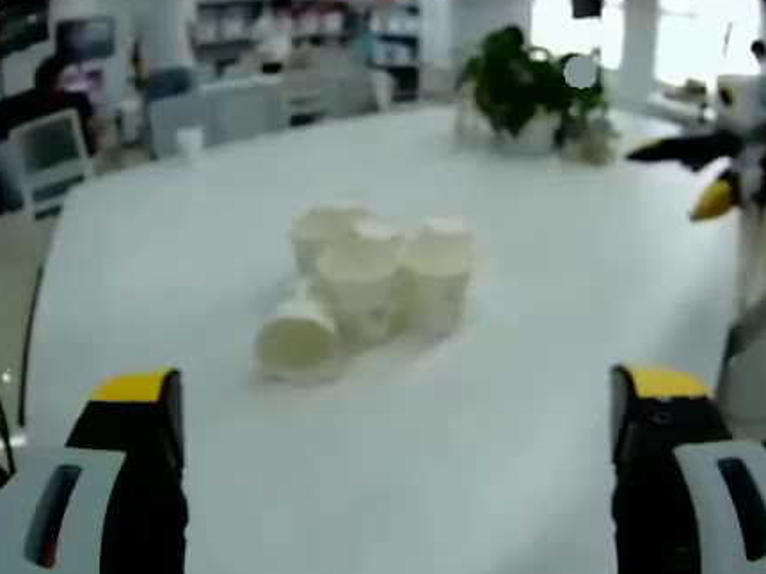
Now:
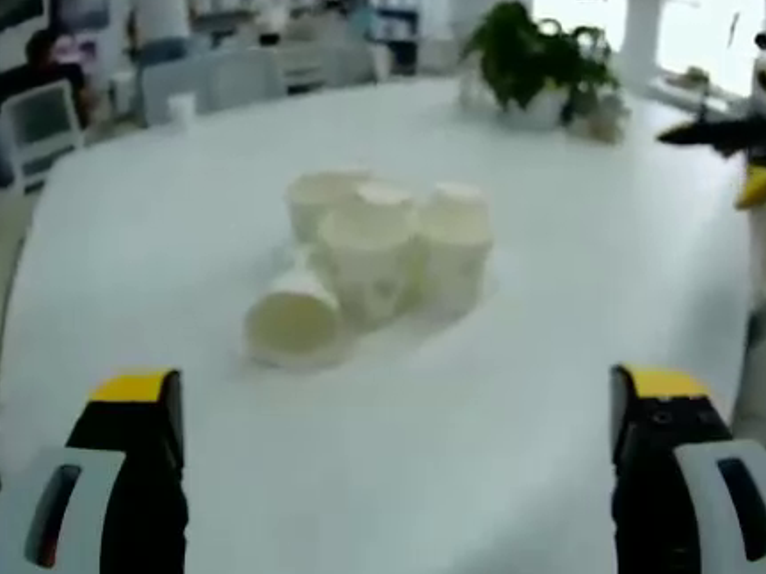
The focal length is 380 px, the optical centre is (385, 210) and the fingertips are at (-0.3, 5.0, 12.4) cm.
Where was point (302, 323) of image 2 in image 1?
[305, 343]
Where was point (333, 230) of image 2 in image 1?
[330, 265]
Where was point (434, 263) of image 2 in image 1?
[421, 292]
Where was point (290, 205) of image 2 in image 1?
[294, 240]
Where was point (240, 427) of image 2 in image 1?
[250, 433]
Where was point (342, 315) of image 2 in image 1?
[339, 337]
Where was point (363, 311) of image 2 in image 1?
[359, 333]
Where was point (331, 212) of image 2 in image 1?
[329, 249]
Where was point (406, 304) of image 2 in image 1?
[398, 327]
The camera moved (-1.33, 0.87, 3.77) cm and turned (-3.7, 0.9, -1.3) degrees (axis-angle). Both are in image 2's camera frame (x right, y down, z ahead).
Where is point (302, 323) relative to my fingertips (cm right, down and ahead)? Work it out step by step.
Same point in image 1: (305, 343)
Lens distortion: small
Without the rotation = (305, 343) rotated by (3.7, -0.9, 1.3) degrees = (298, 315)
Shift in y = 315 - 323 = -8 px, too small to triangulate
Estimated depth ≈ 25.9 cm
Right of the camera ≈ -6.0 cm
Down from the camera ≈ 8.1 cm
From the fingertips = (right, down, depth) - fingertips = (-6.0, 8.1, 25.9) - (-0.3, 5.0, 12.4) = (-5.7, 3.1, 13.5) cm
Would closing now pinch that exact spot? no
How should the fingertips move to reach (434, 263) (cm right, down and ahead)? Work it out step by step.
Same point in image 1: (421, 292)
Lens distortion: small
Without the rotation = (421, 292) rotated by (3.7, -0.9, 1.3) degrees = (413, 267)
Shift in x = 413 - 434 = -21 px
Pixels from centre = 413 - 385 = 28 px
Depth = (focal length · move right - pixels from centre · move ahead) / shift = (380 · (-1.33) - 28 · 3.77) / (-21) = (-505.4 - 105.56) / (-21) = -610.96 / (-21) = 29.1 cm
Right of the camera = (x - centre x) · depth / focal length = (434 - 385) · 29.1 / 380 = 3.8 cm
Down from the camera = (y - centre y) · depth / focal length = (263 - 210) · 29.1 / 380 = 4.1 cm
From the fingertips = (right, down, depth) - fingertips = (3.8, 4.1, 29.1) - (-0.3, 5.0, 12.4) = (4.1, -0.9, 16.7) cm
Would closing now pinch that exact spot? no
